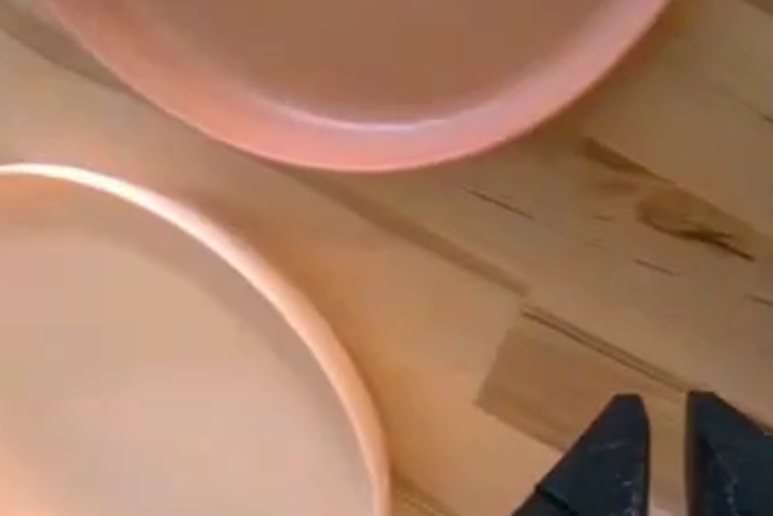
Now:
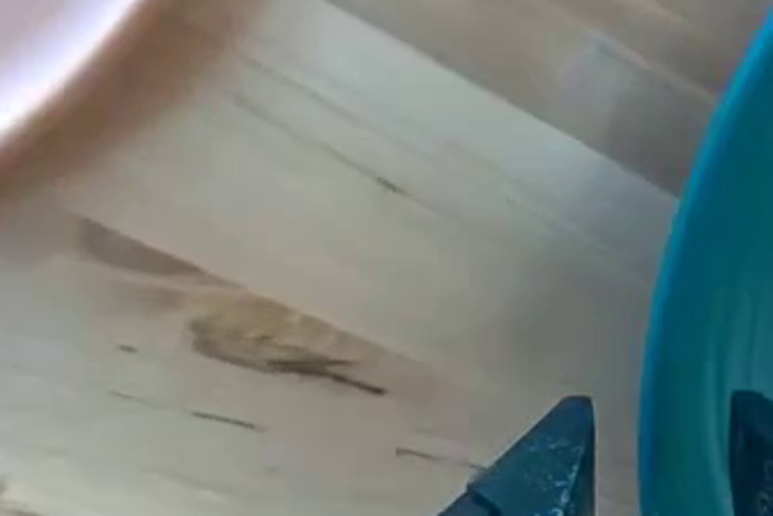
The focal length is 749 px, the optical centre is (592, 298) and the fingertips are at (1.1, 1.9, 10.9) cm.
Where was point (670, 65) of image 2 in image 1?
out of view
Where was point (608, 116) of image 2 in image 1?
out of view
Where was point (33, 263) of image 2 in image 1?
[555, 163]
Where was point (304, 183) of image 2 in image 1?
[718, 118]
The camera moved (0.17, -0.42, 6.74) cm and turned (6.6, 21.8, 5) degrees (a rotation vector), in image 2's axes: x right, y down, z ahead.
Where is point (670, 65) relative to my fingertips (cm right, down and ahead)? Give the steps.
Same point in image 1: out of view, so can't triangulate
Depth by eye ~ 12.2 cm
Right of the camera = (x - centre x) * depth / focal length = (670 - 592) * 12.2 / 749 = 1.3 cm
Down from the camera = (y - centre y) * depth / focal length = (65 - 298) * 12.2 / 749 = -3.8 cm
Offset = (right, down, depth) - fingertips = (1.3, -3.8, 12.2) - (1.1, 1.9, 10.9) = (0.2, -5.7, 1.3) cm
Would closing now pinch that exact spot? no
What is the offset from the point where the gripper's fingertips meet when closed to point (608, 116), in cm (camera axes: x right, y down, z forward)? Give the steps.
Same point in image 1: out of view, so can't triangulate
Depth by eye ~ 12.2 cm
Right of the camera = (x - centre x) * depth / focal length = (608 - 592) * 12.2 / 749 = 0.3 cm
Down from the camera = (y - centre y) * depth / focal length = (116 - 298) * 12.2 / 749 = -3.0 cm
Offset = (right, down, depth) - fingertips = (0.3, -3.0, 12.2) - (1.1, 1.9, 10.9) = (-0.8, -4.9, 1.3) cm
Would closing now pinch that exact spot? no
